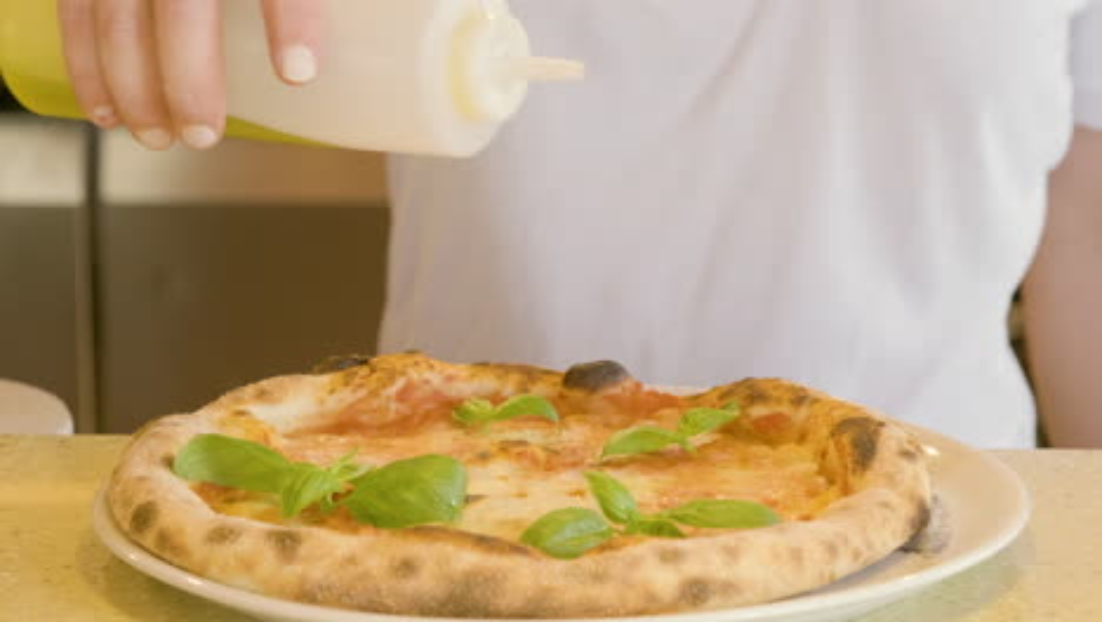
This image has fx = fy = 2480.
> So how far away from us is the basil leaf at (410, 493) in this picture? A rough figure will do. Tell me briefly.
Maybe 89 cm.
